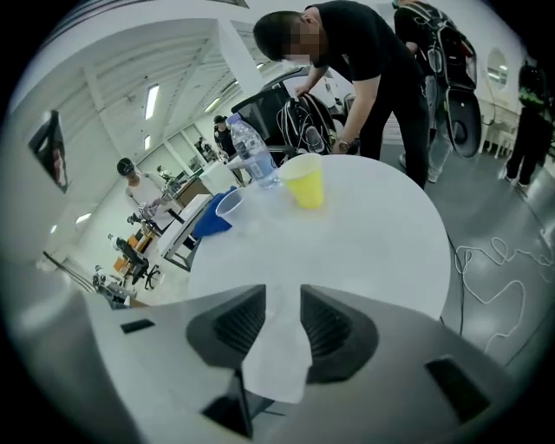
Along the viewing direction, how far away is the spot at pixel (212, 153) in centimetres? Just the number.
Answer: 464.6
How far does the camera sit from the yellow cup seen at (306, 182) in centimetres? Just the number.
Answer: 18.3
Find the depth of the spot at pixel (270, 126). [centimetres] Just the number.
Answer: 79.0
